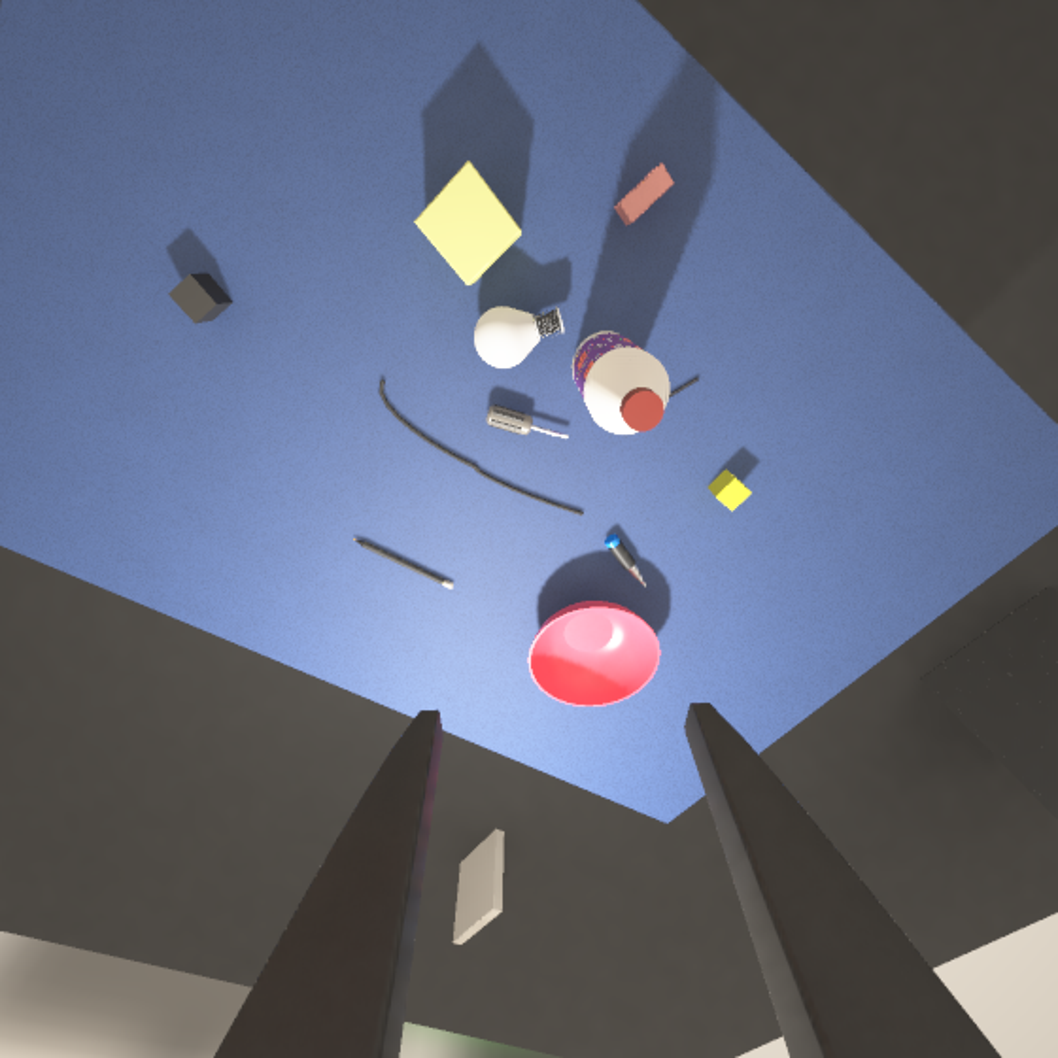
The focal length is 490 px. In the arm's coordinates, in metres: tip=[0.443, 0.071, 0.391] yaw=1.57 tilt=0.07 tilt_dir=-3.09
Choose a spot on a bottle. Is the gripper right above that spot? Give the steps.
Bottle: at (620, 382)
Spot straight below the gripper: (529, 376)
Offset right in the image: about 0.067 m
Offset up in the image: about 0.025 m
Image right, in the arm's axes = (cos(yaw), sin(yaw)) = (cos(1.57), sin(1.57)) = (0.001, 1.000)
Image up, in the arm's axes = (-sin(yaw), cos(yaw)) = (-1.000, 0.001)
Move = offset right * image right + offset up * image up = 0.067 * (0.001, 1.000) + 0.025 * (-1.000, 0.001) = (-0.025, 0.067) m
Goal = tip + move = (0.443, 0.071) + (-0.025, 0.067) = (0.418, 0.138) m
Distance to move = sqrt((-0.025)^2 + 0.067^2) = 0.072 m
Lined up (within 0.02 m)? 0.072 >= 0.02, so no
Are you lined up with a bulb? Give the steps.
Bulb: at (512, 335)
Spot straight below the gripper: (529, 376)
Offset right in the image: about -0.016 m
Offset up in the image: about 0.048 m
Image right, in the arm's axes = (cos(yaw), sin(yaw)) = (cos(1.57), sin(1.57)) = (0.001, 1.000)
Image up, in the arm's axes = (-sin(yaw), cos(yaw)) = (-1.000, 0.001)
Move = offset right * image right + offset up * image up = -0.016 * (0.001, 1.000) + 0.048 * (-1.000, 0.001) = (-0.048, -0.016) m
Goal = tip + move = (0.443, 0.071) + (-0.048, -0.016) = (0.395, 0.055) m
Distance to move = sqrt((-0.048)^2 + (-0.016)^2) = 0.051 m
Lined up (within 0.02 m)? 0.051 >= 0.02, so no
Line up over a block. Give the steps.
Block: at (469, 223)
Spot straight below the gripper: (529, 376)
Offset right in the image: about -0.050 m
Offset up in the image: about 0.136 m
Image right, in the arm's axes = (cos(yaw), sin(yaw)) = (cos(1.57), sin(1.57)) = (0.001, 1.000)
Image up, in the arm's axes = (-sin(yaw), cos(yaw)) = (-1.000, 0.001)
Move = offset right * image right + offset up * image up = -0.050 * (0.001, 1.000) + 0.136 * (-1.000, 0.001) = (-0.136, -0.050) m
Goal = tip + move = (0.443, 0.071) + (-0.136, -0.050) = (0.307, 0.021) m
Distance to move = sqrt((-0.136)^2 + (-0.050)^2) = 0.145 m
Lined up before moving (within 0.02 m)? 0.145 >= 0.02, so no
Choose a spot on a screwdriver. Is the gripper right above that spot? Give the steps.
Screwdriver: at (514, 422)
Spot straight below the gripper: (529, 376)
Offset right in the image: about -0.017 m
Offset up in the image: about -0.043 m
Image right, in the arm's axes = (cos(yaw), sin(yaw)) = (cos(1.57), sin(1.57)) = (0.001, 1.000)
Image up, in the arm's axes = (-sin(yaw), cos(yaw)) = (-1.000, 0.001)
Move = offset right * image right + offset up * image up = -0.017 * (0.001, 1.000) + (-0.043) * (-1.000, 0.001) = (0.043, -0.017) m
Goal = tip + move = (0.443, 0.071) + (0.043, -0.017) = (0.486, 0.054) m
Distance to move = sqrt(0.043^2 + (-0.017)^2) = 0.046 m
Lined up (within 0.02 m)? 0.046 >= 0.02, so no
